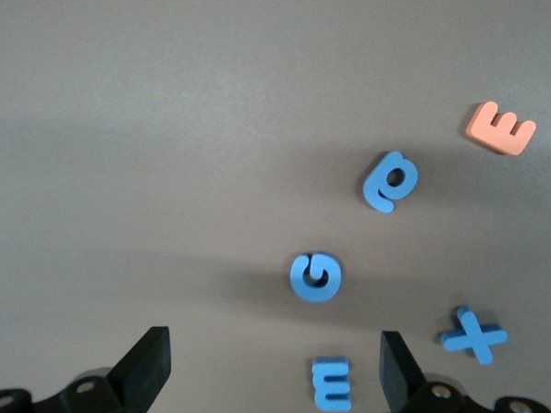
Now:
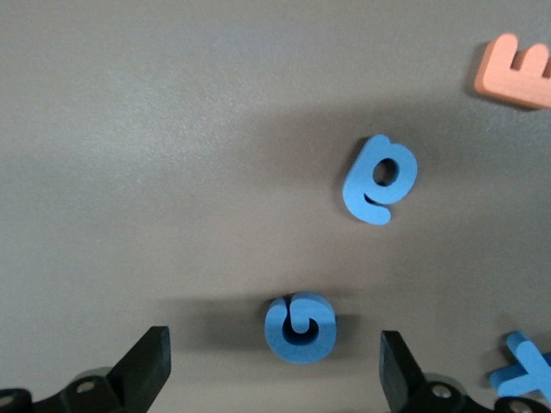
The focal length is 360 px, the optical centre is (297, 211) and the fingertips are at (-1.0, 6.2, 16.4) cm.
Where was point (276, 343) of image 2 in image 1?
[297, 283]
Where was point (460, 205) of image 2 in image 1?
[442, 209]
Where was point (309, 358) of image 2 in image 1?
[317, 297]
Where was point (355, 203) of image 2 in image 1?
[371, 194]
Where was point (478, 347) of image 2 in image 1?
[436, 313]
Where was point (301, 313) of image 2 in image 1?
[319, 265]
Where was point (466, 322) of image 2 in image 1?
[431, 293]
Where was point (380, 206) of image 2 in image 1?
[387, 199]
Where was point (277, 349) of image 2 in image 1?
[296, 287]
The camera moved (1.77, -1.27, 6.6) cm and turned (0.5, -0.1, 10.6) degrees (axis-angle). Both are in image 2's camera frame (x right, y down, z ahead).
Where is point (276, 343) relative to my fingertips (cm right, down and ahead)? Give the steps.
Same point in image 1: (297, 283)
Lens distortion: small
With the camera's turn undone = (297, 283) rotated by (-0.5, 0.1, -10.6) degrees = (311, 285)
Disparity in y = 285 - 343 = -58 px
Pixels from centre = 285 - 211 = 74 px
Depth = (focal length · move down - pixels from centre · move ahead) / disparity = (360 · (-1.27) - 74 · 6.6) / (-58) = (-457.2 - 488.4) / (-58) = -945.6 / (-58) = 16.3 cm
Right of the camera = (x - centre x) · depth / focal length = (276 - 297) · 16.3 / 360 = -1.0 cm
Down from the camera = (y - centre y) · depth / focal length = (343 - 211) · 16.3 / 360 = 6.0 cm
Offset = (right, down, depth) - fingertips = (-1.0, 6.0, 16.3) - (-1.0, 6.2, 16.4) = (0.0, -0.2, -0.1) cm
Between the fingers? yes
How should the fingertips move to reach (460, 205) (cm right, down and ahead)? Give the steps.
Same point in image 1: (442, 209)
Lens distortion: small
With the camera's turn undone = (442, 209) rotated by (-0.5, 0.1, -10.6) degrees = (440, 185)
Disparity in x = 440 - 460 = -20 px
Pixels from centre = 440 - 297 = 143 px
Depth = (focal length · move right - pixels from centre · move ahead) / disparity = (360 · 1.77 - 143 · 6.6) / (-20) = (637.2 - 943.8) / (-20) = -306.6 / (-20) = 15.3 cm
Right of the camera = (x - centre x) · depth / focal length = (460 - 297) · 15.3 / 360 = 6.9 cm
Down from the camera = (y - centre y) · depth / focal length = (205 - 211) · 15.3 / 360 = -0.3 cm
Offset = (right, down, depth) - fingertips = (6.9, -0.3, 15.3) - (-1.0, 6.2, 16.4) = (7.9, -6.5, -1.1) cm
Between the fingers? no
